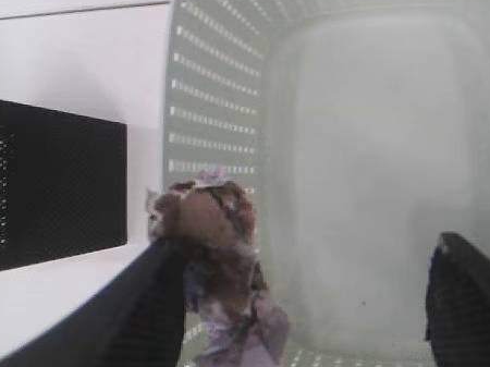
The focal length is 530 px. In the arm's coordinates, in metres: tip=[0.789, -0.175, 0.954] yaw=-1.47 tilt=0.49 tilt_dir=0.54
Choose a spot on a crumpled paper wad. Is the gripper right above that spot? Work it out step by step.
Crumpled paper wad: pixel (220, 273)
Going straight down, the gripper lands at: (363, 190)
Gap right in the picture ~ -0.018 m
Gap up in the picture ~ -0.004 m
Picture right, in the arm's axes = (cos(yaw), sin(yaw)) = (cos(-1.47), sin(-1.47)) = (0.101, -0.995)
Picture up, in the arm's axes = (-sin(yaw), cos(yaw)) = (0.995, 0.101)
Move = gap right * picture right + gap up * picture up = -0.018 * (0.101, -0.995) + (-0.004) * (0.995, 0.101) = (-0.006, 0.018) m
Goal = tip + move = (0.789, -0.175) + (-0.006, 0.018) = (0.783, -0.157) m
Length of the move = sqrt((-0.006)**2 + 0.018**2) = 0.019 m
Lined up (within 0.02 m)? 0.019 < 0.02, so yes
